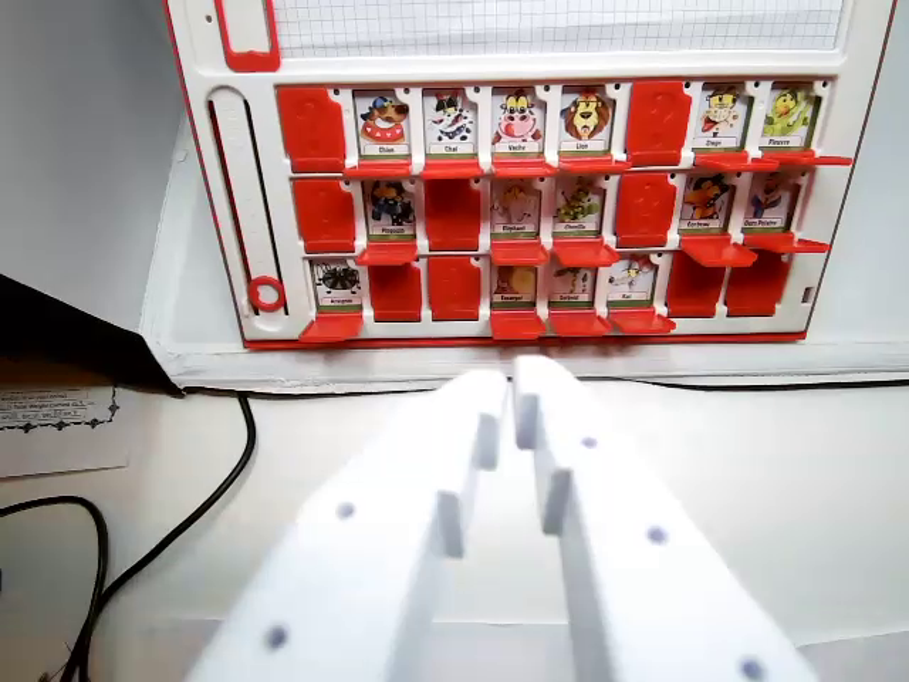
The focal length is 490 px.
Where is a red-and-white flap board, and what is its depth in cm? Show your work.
Position in the image: (270, 213)
Edges: (203, 174), (850, 174)
Apparent size = 850 − 203 = 647 px
Actual size ≈ 31.0 cm
Distance = focal length × actual size ÷ apparent size = 490 × 31.0 ÷ 647 = 23.5 cm
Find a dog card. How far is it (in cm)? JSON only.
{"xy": [382, 125], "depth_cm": 23.4}
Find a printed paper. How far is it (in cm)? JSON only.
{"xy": [57, 426], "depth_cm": 27.6}
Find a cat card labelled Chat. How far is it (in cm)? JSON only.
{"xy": [450, 125], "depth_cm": 23.3}
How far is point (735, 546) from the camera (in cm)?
25.4
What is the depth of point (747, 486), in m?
0.27
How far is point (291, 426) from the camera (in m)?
0.28
